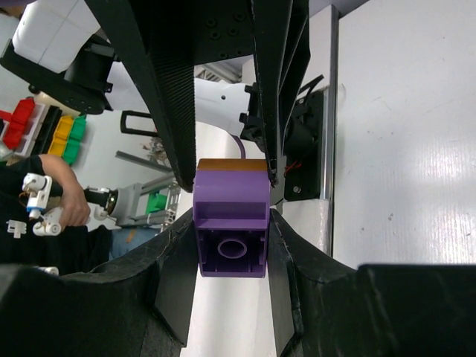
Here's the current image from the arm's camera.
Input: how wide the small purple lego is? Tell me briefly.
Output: 3.2 cm wide.
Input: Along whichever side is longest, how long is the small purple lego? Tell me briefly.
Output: Around 5.5 cm, longest side.
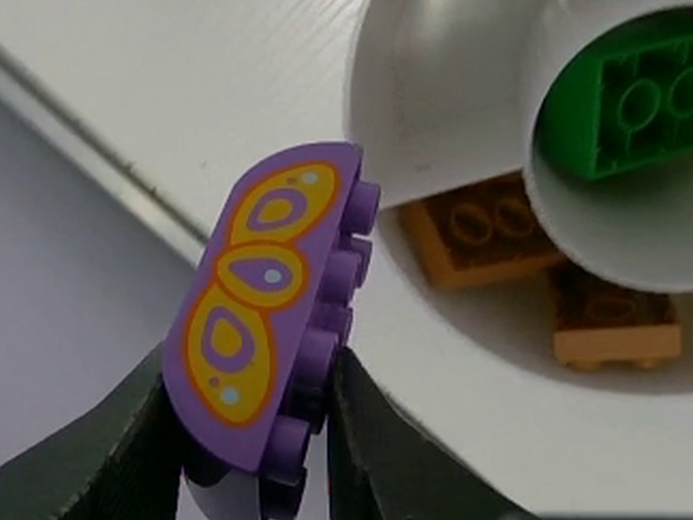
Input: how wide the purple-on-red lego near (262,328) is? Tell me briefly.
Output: 2.5 cm wide.
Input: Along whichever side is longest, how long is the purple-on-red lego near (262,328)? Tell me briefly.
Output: Around 6.5 cm, longest side.
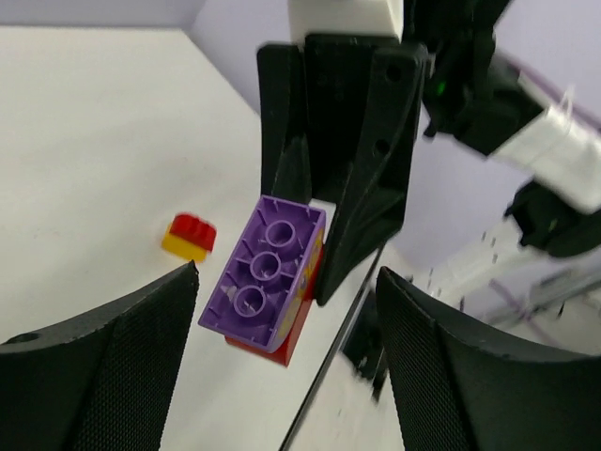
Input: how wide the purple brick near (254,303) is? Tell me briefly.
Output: 3.4 cm wide.
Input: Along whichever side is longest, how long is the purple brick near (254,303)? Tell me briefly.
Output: Around 6.1 cm, longest side.
